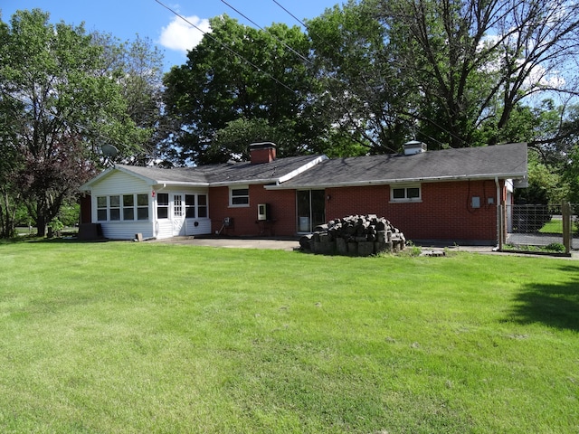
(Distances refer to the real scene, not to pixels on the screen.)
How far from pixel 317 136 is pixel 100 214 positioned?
1944cm

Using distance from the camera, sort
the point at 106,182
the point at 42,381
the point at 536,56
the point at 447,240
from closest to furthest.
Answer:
the point at 42,381 < the point at 447,240 < the point at 106,182 < the point at 536,56

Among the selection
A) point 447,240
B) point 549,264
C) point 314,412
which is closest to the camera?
point 314,412

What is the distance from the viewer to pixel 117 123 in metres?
23.8

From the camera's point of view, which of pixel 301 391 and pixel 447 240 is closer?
pixel 301 391

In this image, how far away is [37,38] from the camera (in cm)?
2034

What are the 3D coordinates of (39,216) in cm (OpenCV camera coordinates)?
(-1426, -3, 2208)

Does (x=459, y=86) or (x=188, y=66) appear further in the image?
(x=188, y=66)

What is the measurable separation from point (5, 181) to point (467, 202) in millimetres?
22678

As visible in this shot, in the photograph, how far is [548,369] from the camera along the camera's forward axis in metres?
3.36

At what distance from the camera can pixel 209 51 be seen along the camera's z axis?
1288 inches

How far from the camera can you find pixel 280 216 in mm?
17562

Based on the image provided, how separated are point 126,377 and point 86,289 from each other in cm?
389

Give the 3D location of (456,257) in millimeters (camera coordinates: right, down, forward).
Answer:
(4404, 1062, 10219)

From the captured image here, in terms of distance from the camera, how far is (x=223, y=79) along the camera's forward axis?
32812 millimetres

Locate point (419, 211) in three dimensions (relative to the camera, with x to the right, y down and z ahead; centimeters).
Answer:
(490, -22, 1462)

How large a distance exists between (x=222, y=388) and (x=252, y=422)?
1.80 ft

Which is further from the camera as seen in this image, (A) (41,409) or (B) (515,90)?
(B) (515,90)

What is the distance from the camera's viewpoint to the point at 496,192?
13.3 meters

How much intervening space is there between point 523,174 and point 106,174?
56.0 feet

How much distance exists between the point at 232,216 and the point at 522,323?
15.5 m

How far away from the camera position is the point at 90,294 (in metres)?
6.25

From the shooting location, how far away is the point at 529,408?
9.05 feet
